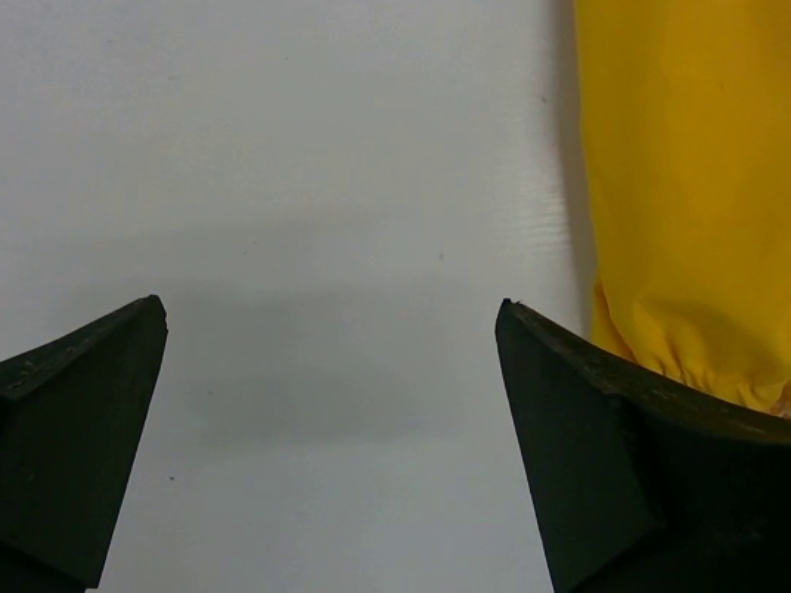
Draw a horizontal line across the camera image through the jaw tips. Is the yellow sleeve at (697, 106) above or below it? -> In the camera image, the yellow sleeve at (697, 106) is above the jaw tips.
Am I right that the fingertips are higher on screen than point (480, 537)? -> Yes.
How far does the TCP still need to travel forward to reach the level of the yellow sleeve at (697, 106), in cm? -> Counting only the direction the gripper points, the yellow sleeve at (697, 106) is ahead of the jaw tips by 10 centimeters.
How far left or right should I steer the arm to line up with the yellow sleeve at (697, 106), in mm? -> The TCP must translate sideways to align with the yellow sleeve at (697, 106), by 142 millimeters right.
